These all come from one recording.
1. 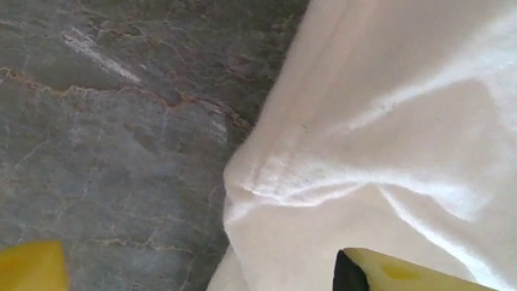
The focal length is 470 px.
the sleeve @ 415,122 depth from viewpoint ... 11 centimetres
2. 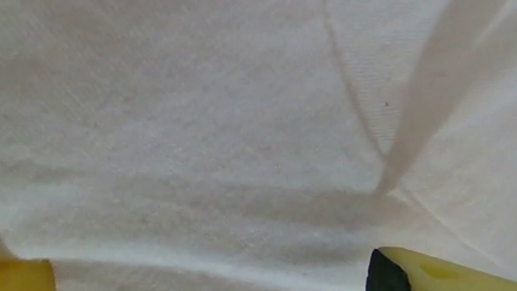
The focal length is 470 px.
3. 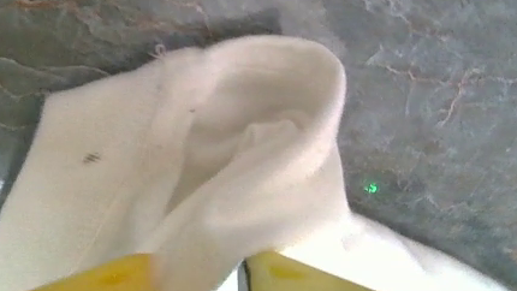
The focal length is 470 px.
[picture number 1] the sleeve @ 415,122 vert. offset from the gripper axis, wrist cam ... 2 centimetres up
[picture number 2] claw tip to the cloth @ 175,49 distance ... 5 centimetres
